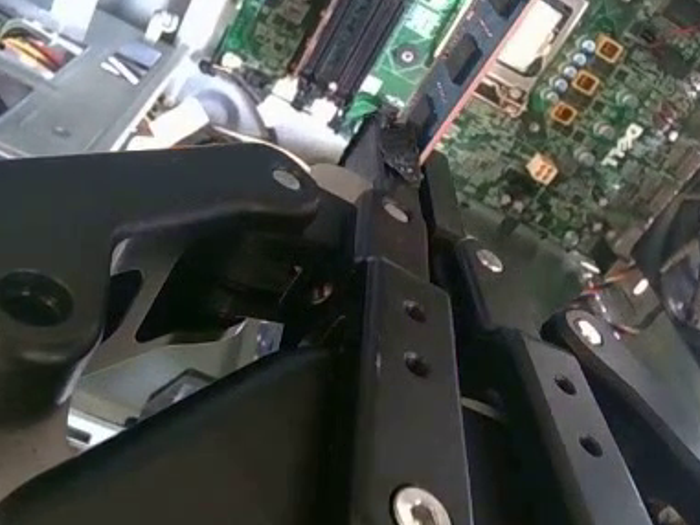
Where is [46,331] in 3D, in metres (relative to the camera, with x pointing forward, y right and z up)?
(0.068, -0.028, -0.006)

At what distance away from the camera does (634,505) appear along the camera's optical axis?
0.252 feet

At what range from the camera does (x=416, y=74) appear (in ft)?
1.149

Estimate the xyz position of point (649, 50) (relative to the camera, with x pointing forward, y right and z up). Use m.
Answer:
(0.341, 0.146, 0.103)

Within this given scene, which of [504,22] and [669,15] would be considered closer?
[504,22]

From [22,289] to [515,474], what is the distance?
5.7 cm

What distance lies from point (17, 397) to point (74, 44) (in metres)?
0.271

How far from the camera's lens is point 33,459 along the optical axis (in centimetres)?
6.8

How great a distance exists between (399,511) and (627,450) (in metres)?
0.051

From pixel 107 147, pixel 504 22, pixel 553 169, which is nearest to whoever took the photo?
pixel 504 22

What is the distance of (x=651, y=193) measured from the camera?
0.383 m

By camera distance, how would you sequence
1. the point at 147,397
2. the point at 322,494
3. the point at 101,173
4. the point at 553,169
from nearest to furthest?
1. the point at 322,494
2. the point at 101,173
3. the point at 147,397
4. the point at 553,169

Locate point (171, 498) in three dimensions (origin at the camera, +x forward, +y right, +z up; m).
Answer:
(0.064, -0.015, -0.020)

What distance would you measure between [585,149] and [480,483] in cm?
31.7

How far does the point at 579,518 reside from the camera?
7.2 centimetres

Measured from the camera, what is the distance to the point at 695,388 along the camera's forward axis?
0.302 metres

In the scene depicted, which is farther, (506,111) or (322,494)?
(506,111)

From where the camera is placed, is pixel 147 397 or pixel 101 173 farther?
pixel 147 397

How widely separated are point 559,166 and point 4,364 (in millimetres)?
343

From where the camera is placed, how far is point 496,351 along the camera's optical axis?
100 millimetres

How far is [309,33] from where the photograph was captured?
1.105 feet

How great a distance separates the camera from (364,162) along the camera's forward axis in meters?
0.149
